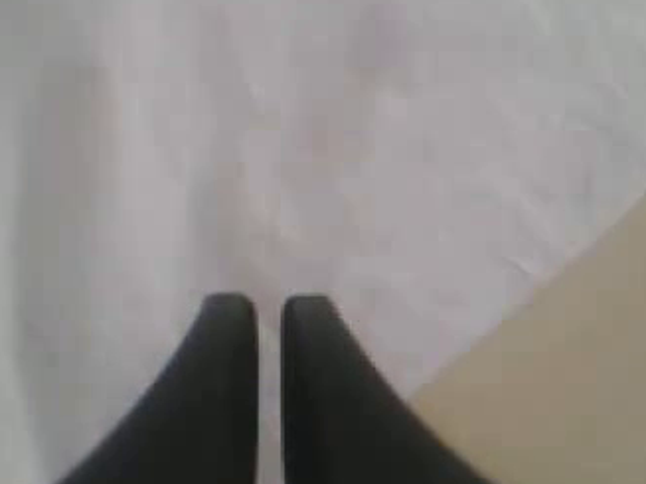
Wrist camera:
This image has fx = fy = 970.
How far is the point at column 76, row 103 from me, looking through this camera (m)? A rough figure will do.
0.17 meters
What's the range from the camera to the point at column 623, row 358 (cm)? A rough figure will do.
24 centimeters
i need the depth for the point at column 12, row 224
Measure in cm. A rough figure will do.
17 centimeters
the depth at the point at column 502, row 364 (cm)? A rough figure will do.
22 centimeters
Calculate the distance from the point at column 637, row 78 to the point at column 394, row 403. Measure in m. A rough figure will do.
0.16 meters
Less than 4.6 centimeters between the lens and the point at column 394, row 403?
No
